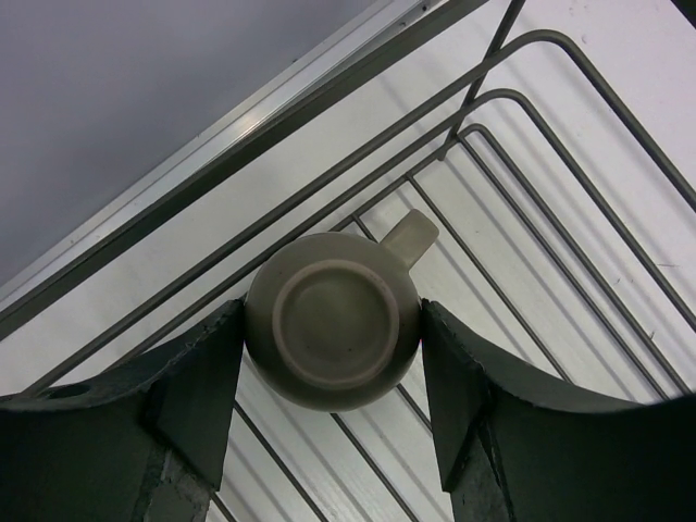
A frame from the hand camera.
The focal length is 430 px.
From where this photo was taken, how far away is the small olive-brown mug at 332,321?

The camera is 0.130 meters from the small olive-brown mug at 332,321.

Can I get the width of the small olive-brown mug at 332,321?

Somewhere near 0.057 meters.

